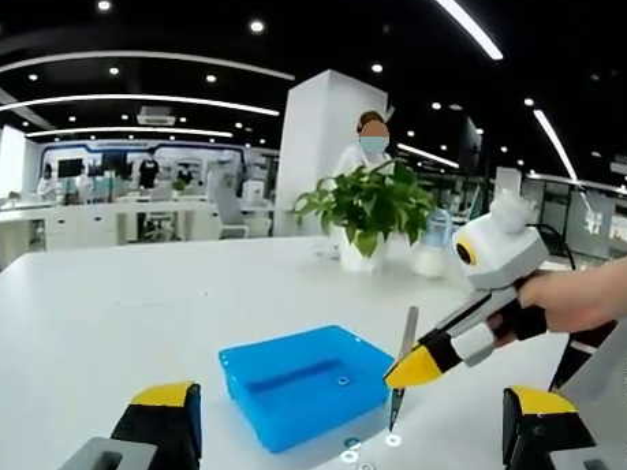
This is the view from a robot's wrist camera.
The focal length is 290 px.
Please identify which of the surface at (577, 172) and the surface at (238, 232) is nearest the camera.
the surface at (238, 232)
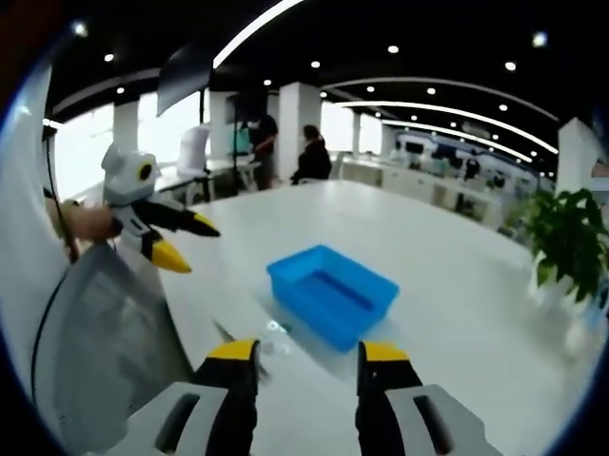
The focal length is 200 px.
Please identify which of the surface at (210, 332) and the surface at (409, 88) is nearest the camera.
the surface at (210, 332)
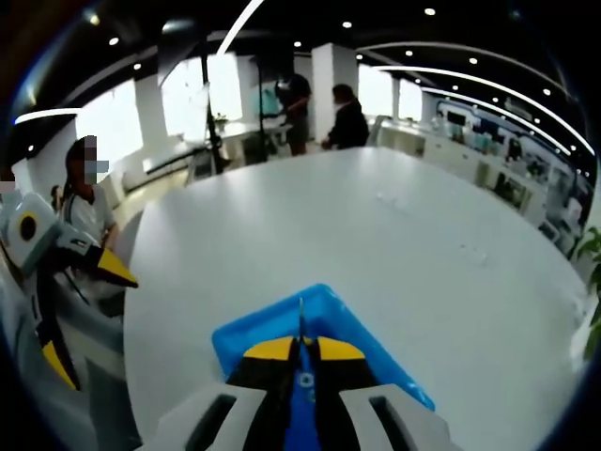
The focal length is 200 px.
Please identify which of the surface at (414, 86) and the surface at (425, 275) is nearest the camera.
the surface at (425, 275)
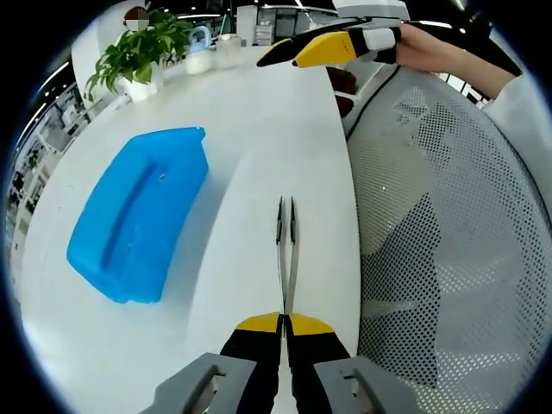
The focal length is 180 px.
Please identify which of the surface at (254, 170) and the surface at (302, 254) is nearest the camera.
the surface at (302, 254)
